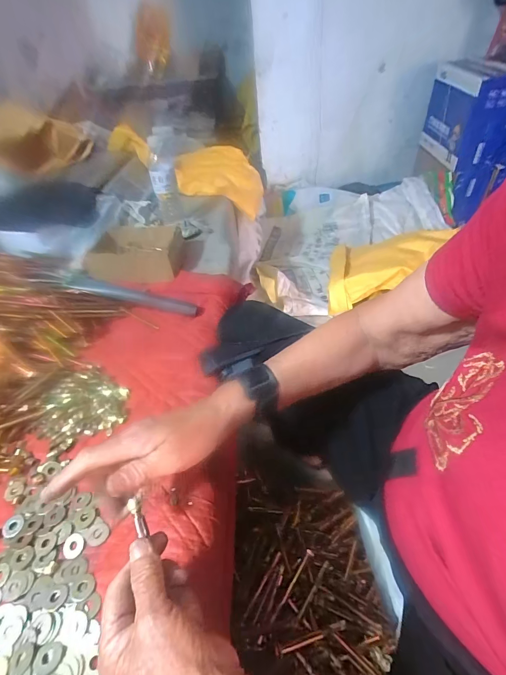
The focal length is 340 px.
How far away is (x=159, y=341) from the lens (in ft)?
1.86

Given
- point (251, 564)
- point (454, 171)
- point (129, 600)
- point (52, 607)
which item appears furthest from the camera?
point (454, 171)

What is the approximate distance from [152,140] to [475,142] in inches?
68.76

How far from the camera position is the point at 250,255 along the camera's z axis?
4.217 ft

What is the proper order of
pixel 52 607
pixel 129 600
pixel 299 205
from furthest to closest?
pixel 299 205 > pixel 52 607 > pixel 129 600

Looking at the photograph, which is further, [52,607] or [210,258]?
[210,258]

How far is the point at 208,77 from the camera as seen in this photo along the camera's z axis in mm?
1701

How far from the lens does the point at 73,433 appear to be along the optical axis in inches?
17.48

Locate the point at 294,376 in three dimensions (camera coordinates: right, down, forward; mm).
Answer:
(42, 39, 341)

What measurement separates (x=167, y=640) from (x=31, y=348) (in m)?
0.49

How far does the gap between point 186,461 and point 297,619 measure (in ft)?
1.21

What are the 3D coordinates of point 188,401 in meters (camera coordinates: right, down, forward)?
(-0.090, 0.090, 0.473)

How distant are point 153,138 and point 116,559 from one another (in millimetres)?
2334

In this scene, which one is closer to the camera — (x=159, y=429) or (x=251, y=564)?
(x=159, y=429)

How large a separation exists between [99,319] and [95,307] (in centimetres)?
3.1

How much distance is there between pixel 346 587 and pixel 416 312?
0.46 meters

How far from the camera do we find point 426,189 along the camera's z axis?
157.9 centimetres

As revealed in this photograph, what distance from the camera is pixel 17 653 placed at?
0.28m

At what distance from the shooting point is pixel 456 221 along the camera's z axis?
1560 millimetres

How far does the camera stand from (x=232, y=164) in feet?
3.93

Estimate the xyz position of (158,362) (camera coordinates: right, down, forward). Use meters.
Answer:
(-0.147, 0.039, 0.523)

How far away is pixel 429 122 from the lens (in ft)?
5.89

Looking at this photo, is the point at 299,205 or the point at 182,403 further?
the point at 299,205
